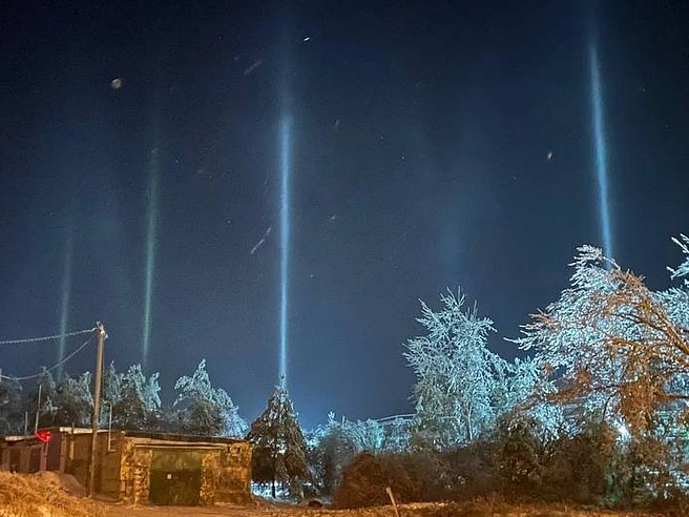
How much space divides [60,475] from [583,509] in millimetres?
21494

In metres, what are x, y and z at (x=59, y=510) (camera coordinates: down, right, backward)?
(5.41, -6.14, -18.79)

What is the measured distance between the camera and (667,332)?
686 inches

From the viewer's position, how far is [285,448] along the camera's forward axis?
4950cm

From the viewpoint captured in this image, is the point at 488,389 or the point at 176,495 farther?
the point at 488,389

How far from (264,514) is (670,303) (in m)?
16.1

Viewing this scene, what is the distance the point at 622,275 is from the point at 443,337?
2884 centimetres

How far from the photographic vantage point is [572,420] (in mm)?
28471

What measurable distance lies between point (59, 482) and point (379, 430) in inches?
1218

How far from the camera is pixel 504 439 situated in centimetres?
3289

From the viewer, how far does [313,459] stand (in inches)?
2010

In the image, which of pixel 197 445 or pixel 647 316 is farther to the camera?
pixel 197 445

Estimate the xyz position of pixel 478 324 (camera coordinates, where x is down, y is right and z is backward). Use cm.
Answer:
(342, 696, -4619)

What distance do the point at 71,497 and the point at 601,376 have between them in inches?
524

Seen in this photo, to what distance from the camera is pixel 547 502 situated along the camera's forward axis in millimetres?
28444

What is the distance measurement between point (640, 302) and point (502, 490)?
16.0 metres

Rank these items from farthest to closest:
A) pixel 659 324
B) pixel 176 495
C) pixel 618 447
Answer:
pixel 176 495
pixel 618 447
pixel 659 324

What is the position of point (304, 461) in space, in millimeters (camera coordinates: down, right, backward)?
(11364, -2280, -49306)

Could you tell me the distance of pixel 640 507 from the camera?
2461cm

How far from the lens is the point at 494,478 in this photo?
107 ft

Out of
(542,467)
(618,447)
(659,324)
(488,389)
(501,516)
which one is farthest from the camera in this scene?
(488,389)

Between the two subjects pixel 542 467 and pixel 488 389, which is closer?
pixel 542 467

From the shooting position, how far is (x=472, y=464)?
113ft
